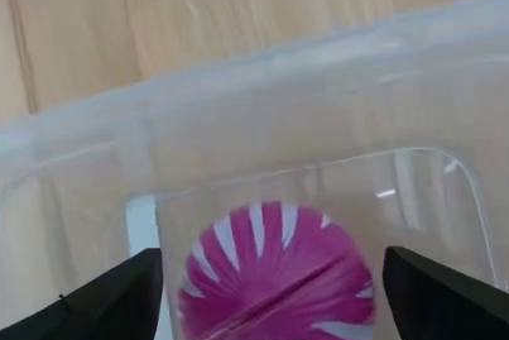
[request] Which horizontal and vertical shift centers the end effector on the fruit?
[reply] Right 0 millimetres; down 3 millimetres.
